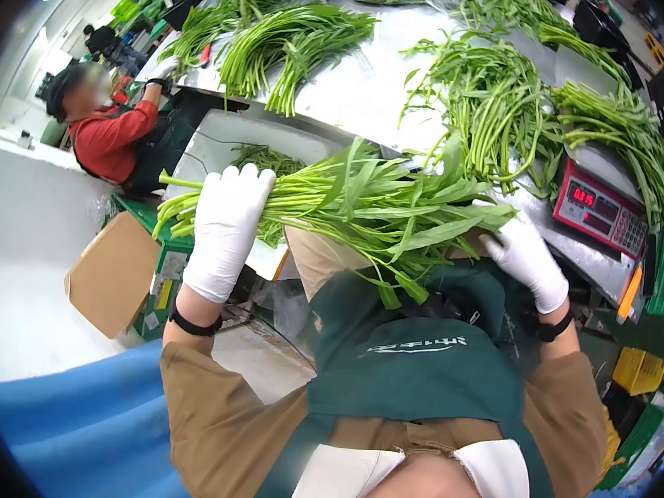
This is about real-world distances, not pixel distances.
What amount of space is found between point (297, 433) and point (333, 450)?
1.95 inches

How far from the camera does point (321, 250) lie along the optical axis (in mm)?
526

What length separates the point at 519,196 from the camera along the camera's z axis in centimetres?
37.5

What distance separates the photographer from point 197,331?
28.7cm

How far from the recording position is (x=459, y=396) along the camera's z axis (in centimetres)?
20.9

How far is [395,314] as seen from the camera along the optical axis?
1.451ft

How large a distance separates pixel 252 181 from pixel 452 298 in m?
0.421

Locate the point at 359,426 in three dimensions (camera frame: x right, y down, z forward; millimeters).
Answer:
(24, 168, 198)

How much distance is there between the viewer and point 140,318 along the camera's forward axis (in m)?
0.687

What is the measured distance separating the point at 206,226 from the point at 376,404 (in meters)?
0.256

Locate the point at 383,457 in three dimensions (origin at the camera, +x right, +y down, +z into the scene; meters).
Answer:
(0.036, 0.157, 0.141)

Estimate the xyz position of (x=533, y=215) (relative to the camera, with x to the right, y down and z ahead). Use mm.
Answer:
(376, -62, 366)

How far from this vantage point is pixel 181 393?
0.756 ft

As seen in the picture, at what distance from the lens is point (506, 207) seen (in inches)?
11.51

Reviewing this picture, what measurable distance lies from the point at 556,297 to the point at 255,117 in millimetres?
992

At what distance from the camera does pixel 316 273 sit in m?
0.543
